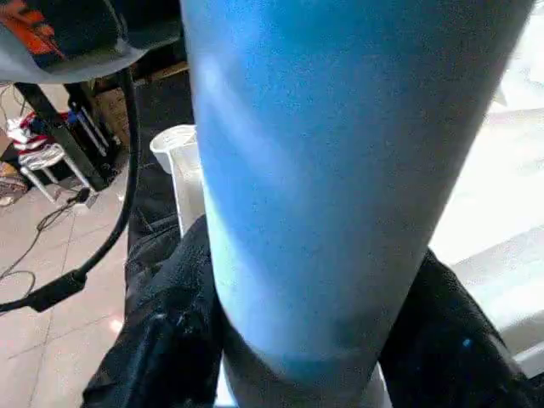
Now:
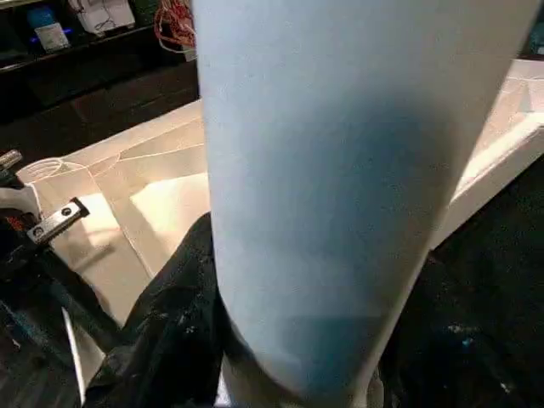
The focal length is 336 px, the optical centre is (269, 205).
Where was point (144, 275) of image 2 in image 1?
hidden
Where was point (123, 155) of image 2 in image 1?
hidden
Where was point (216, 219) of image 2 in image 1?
on the gripper
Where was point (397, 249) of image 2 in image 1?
on the gripper
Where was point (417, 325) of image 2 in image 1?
on the gripper
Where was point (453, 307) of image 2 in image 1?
on the gripper
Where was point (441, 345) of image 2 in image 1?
on the gripper
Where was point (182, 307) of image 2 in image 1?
on the gripper
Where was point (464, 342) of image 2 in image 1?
on the gripper
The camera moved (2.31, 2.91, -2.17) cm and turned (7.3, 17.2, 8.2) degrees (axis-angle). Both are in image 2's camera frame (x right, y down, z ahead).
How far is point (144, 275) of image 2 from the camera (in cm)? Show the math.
In image 1: hidden, so can't triangulate
Depth ≈ 25.5 cm
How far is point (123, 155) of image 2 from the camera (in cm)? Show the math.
In image 1: hidden, so can't triangulate
Depth ≈ 36.7 cm
